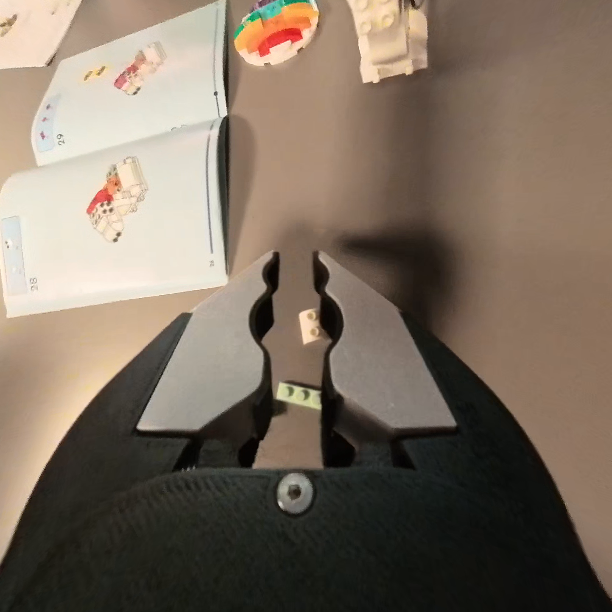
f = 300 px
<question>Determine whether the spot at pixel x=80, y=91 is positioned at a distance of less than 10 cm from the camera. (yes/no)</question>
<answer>no</answer>
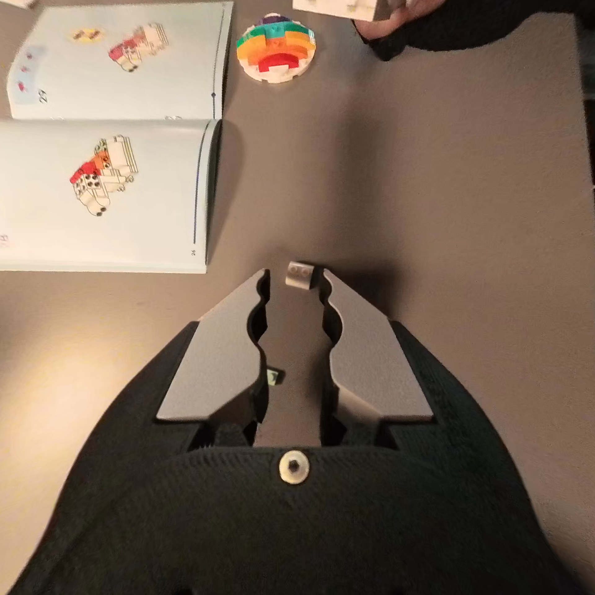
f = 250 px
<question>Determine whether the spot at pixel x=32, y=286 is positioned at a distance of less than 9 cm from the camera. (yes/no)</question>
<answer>no</answer>
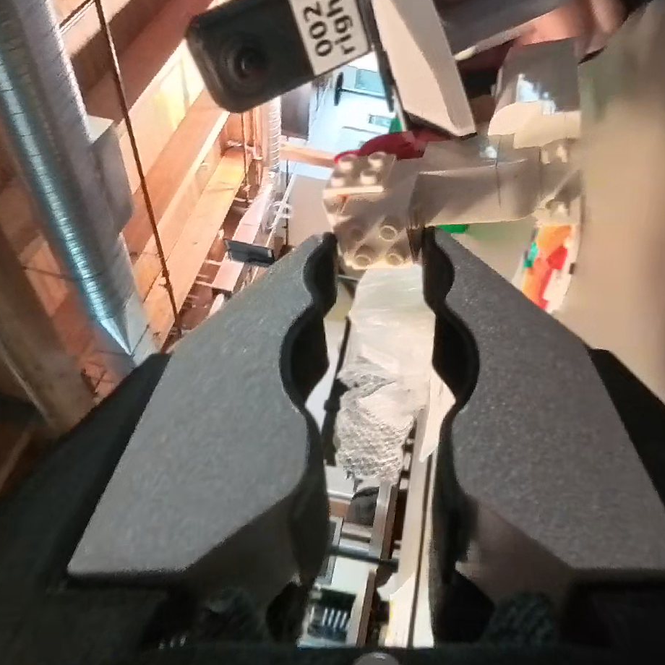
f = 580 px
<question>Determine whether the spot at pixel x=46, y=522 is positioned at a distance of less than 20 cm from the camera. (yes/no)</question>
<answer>yes</answer>
